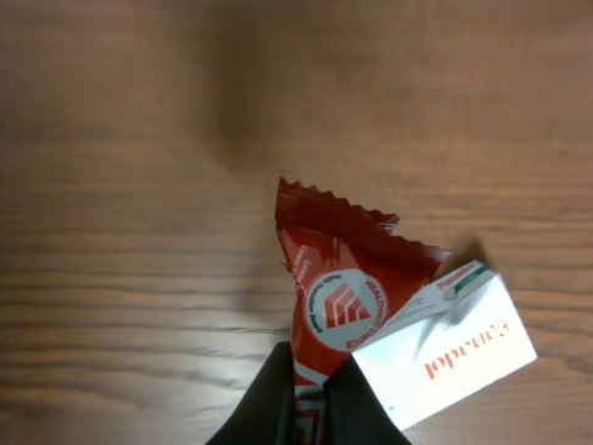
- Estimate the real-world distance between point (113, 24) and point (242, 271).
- 140 millimeters
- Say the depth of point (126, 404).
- 220 millimeters
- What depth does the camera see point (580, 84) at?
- 211 millimeters
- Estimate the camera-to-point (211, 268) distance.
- 214 millimeters
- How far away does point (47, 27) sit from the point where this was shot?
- 198 millimeters
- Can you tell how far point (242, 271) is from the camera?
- 215 millimeters
